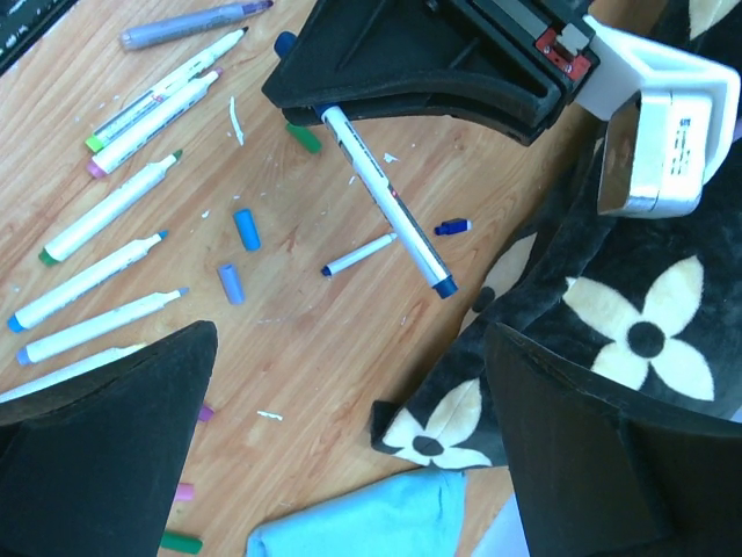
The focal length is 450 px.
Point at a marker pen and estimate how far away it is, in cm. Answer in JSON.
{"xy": [153, 122], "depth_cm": 29.4}
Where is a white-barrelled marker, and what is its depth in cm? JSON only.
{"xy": [44, 306], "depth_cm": 28.9}
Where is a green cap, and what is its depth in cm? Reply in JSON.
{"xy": [94, 144], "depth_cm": 28.2}
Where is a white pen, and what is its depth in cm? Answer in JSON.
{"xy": [58, 342], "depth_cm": 29.8}
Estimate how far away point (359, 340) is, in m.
0.43
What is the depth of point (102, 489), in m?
0.09
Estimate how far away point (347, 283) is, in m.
0.41
